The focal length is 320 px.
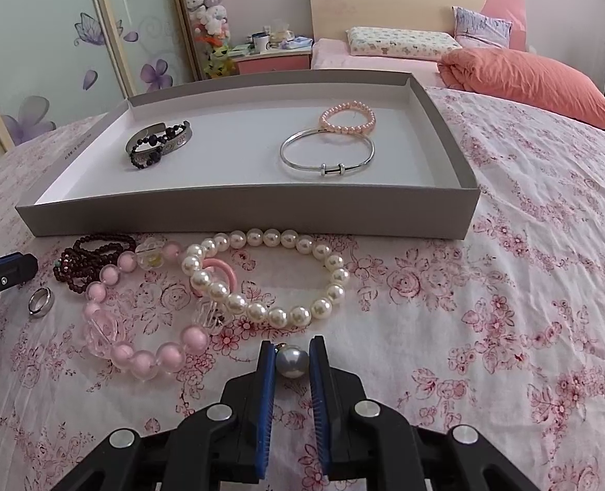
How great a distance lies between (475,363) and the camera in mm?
114

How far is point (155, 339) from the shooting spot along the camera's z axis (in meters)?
0.135

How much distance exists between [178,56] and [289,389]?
229.2 centimetres

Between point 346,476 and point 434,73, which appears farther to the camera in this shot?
point 434,73

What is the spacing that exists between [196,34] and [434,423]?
2.325 meters

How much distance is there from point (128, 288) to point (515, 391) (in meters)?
0.199

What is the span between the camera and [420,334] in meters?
0.127

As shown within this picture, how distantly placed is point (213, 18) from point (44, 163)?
187.6cm

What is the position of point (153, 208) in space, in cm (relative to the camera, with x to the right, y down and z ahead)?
(-8.4, -2.2, 16.6)

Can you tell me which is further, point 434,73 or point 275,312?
point 434,73

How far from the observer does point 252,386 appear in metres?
0.084

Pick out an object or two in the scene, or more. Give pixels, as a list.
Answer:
- white pearl bracelet [273, 276]

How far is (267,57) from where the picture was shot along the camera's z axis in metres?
1.674

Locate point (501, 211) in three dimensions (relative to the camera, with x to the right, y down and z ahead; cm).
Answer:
(12.8, -2.4, 17.7)

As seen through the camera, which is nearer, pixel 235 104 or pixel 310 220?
pixel 310 220

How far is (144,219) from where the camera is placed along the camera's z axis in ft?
0.570

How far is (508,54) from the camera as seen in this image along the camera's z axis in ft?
2.825

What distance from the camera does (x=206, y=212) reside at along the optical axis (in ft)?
0.545
